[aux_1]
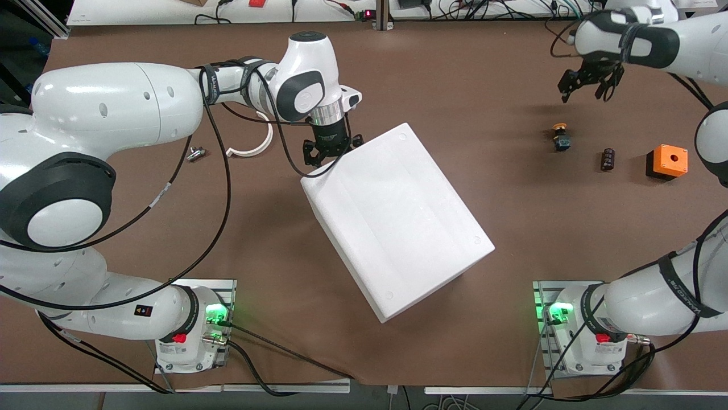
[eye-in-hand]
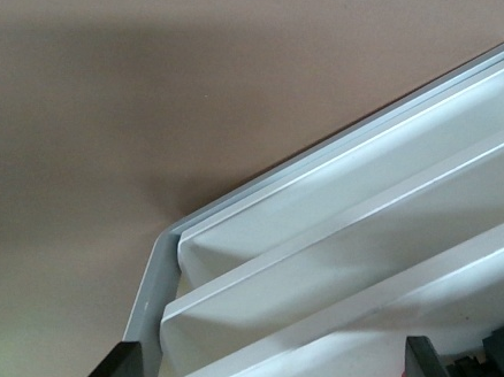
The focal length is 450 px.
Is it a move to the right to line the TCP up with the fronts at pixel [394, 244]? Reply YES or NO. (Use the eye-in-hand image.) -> YES
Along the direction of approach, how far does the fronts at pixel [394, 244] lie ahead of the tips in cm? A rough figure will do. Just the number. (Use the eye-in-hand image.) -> 8
